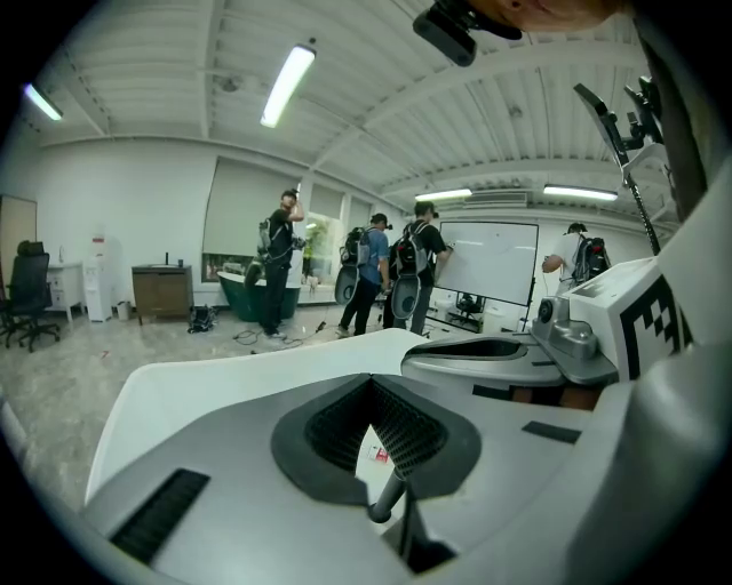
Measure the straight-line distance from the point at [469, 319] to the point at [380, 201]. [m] About 3.47 m
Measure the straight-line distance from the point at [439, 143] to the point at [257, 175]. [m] About 2.91 m
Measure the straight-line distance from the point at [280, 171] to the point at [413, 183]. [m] About 2.50 m
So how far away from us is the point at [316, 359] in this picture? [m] About 0.71 m
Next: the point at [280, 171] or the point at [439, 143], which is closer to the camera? The point at [439, 143]
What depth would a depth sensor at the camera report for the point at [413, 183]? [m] About 3.03 m
